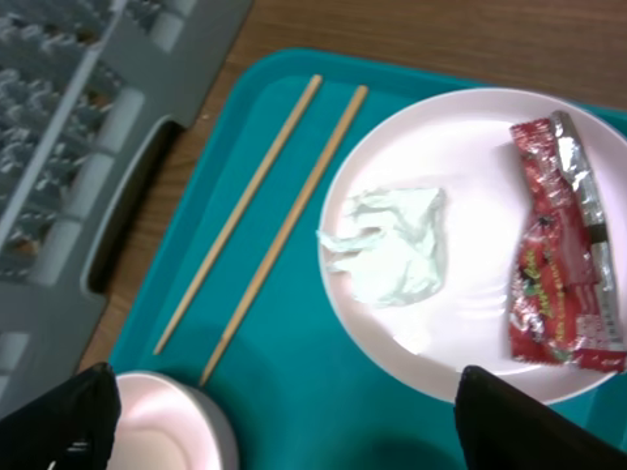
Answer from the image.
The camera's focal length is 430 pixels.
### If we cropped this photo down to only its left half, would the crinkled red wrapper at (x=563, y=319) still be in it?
No.

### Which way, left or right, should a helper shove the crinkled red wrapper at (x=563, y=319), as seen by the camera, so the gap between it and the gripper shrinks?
Left.

